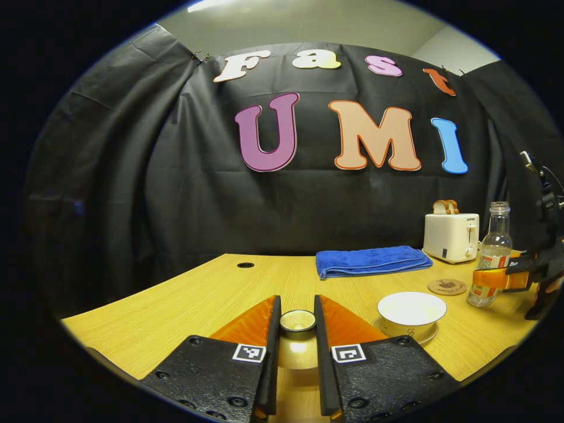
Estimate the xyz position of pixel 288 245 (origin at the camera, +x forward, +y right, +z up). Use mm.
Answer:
(665, 21, -141)

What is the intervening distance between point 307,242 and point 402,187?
0.413 meters

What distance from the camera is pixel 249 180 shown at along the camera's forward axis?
67.9 cm

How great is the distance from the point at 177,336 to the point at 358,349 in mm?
238

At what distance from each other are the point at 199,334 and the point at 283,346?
0.556 ft

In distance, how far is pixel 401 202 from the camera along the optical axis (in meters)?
0.572

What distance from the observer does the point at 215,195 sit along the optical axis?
67.5cm

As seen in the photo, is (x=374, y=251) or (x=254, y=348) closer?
(x=254, y=348)

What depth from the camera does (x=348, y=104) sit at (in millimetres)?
566

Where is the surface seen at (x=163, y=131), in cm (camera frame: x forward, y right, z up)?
(52.8, -43.9, 32.7)

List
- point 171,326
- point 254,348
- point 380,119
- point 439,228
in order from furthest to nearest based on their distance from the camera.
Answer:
point 380,119
point 439,228
point 171,326
point 254,348

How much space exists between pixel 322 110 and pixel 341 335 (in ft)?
2.428

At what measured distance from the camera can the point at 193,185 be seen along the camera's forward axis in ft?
2.096

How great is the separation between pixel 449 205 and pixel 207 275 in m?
0.749

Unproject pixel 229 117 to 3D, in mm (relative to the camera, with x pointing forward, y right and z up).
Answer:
(671, -226, 443)

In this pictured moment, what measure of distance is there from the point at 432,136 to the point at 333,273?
2.343 ft

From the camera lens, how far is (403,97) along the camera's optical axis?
1.752 feet

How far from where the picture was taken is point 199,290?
0.340 meters

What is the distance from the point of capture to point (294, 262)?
590 millimetres

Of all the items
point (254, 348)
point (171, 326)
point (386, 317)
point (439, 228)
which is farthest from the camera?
point (439, 228)

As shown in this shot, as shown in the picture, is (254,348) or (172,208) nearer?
(254,348)

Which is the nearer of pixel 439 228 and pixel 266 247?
pixel 439 228

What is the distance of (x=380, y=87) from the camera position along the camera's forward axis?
554 millimetres
